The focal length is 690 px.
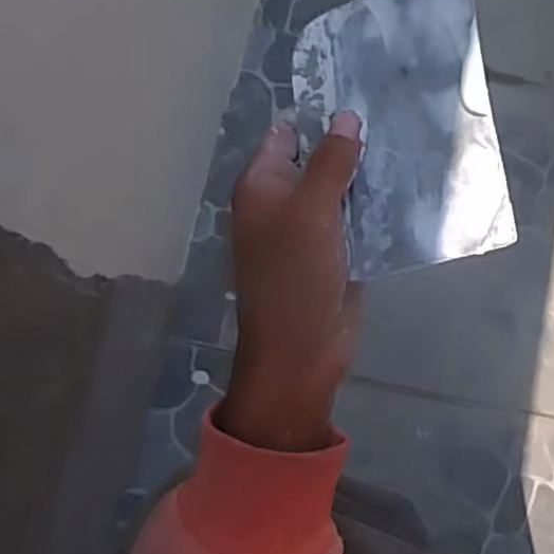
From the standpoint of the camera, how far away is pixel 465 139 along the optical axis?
0.982 ft

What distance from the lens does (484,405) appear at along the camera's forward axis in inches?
28.41

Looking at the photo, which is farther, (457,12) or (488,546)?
(488,546)

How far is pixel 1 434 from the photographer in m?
0.497

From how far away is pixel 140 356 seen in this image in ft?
2.187

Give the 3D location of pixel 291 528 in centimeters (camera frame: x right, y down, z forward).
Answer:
(0.7, 10.9, 30.1)

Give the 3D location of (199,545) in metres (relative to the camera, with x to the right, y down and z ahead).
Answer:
(-0.032, 0.115, 0.306)

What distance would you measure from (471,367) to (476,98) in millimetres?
484

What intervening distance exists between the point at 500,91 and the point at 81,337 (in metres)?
0.544

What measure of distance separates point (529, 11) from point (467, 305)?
38.6 centimetres

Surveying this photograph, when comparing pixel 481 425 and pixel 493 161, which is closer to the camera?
pixel 493 161

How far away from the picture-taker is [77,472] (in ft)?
1.930

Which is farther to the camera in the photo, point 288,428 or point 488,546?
point 488,546

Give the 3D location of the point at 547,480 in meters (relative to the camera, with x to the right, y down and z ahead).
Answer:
(0.285, 0.216, 0.692)

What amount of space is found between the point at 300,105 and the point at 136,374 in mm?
387

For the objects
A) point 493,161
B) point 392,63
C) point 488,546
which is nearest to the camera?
point 493,161

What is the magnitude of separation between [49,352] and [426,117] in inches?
13.59

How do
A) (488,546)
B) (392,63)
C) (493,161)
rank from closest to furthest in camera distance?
(493,161) → (392,63) → (488,546)

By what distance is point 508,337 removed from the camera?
0.731 m

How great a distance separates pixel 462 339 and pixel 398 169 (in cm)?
46.6

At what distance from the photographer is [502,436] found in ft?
2.332

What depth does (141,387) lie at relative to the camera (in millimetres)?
672

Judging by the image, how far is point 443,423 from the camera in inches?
28.52
